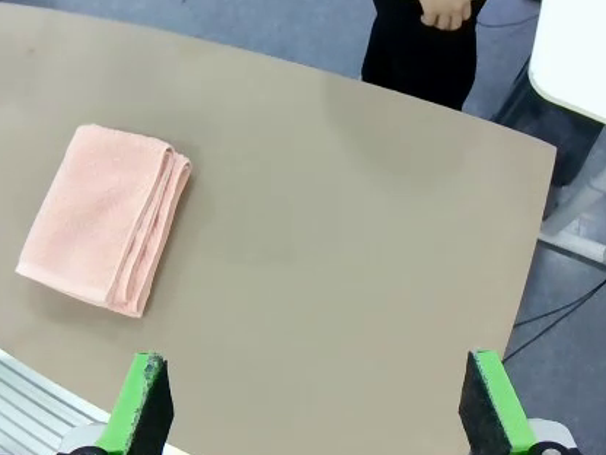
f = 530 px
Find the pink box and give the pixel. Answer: I don't see the pink box anywhere in the frame.
Any towel in view? Answer: yes
